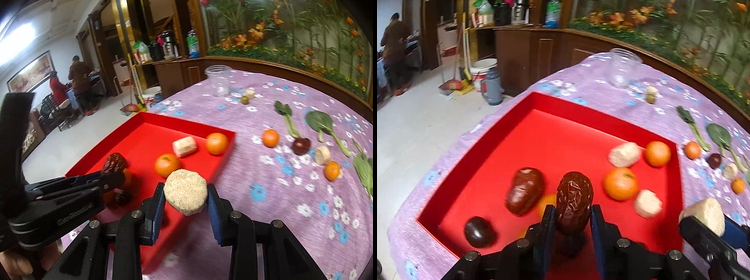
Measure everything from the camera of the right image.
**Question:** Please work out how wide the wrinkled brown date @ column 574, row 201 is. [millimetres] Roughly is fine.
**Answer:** 24 mm.

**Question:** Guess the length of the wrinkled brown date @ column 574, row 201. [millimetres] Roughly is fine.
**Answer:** 45 mm.

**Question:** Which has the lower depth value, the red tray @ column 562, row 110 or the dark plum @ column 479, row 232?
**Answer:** The dark plum.

